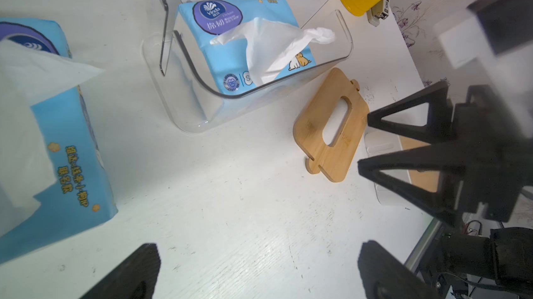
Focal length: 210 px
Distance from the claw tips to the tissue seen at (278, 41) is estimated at 0.16 m.
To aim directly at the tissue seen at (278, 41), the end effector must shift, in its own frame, up.
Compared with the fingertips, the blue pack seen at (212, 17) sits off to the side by 0.04 m to the left.
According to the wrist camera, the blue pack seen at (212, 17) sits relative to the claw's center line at 0.09 m up.
